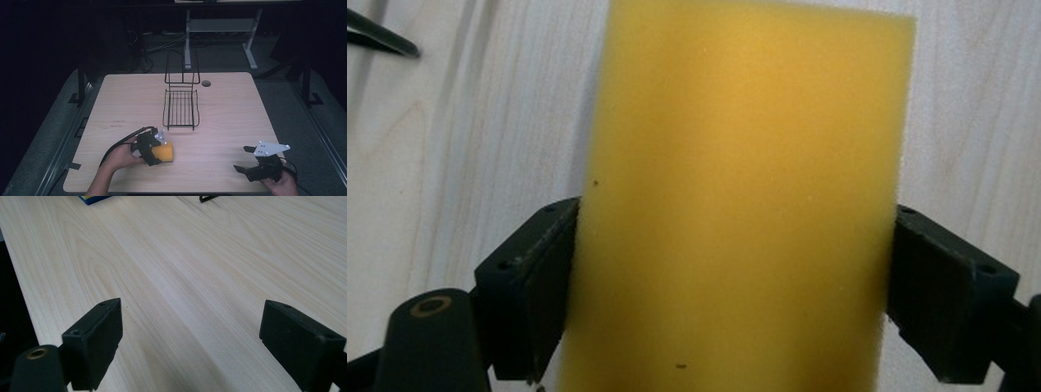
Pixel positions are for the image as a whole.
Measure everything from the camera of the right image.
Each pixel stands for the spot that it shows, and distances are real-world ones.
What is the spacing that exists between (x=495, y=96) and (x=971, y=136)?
0.501ft

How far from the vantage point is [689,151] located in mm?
69

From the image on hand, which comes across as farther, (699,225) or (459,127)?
(459,127)

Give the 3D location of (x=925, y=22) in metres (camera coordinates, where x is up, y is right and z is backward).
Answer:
(0.056, 0.075, -0.117)

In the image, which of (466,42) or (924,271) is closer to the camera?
(924,271)

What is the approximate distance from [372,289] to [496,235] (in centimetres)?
4.3

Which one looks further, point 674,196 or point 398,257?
point 398,257

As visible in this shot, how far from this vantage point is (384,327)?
0.113 m

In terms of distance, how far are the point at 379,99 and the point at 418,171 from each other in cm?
2.6

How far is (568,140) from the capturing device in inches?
4.52

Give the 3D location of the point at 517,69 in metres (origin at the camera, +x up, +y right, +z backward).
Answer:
(0.040, -0.057, -0.115)

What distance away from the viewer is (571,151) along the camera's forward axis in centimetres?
11.5

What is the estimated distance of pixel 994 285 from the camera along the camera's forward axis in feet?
0.208

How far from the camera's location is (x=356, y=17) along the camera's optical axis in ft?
0.300

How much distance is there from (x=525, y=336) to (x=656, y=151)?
42mm

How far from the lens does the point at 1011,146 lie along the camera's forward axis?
11.7 cm

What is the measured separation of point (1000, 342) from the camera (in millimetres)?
65

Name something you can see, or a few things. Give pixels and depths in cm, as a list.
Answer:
- sponge (738, 188): 7.0 cm
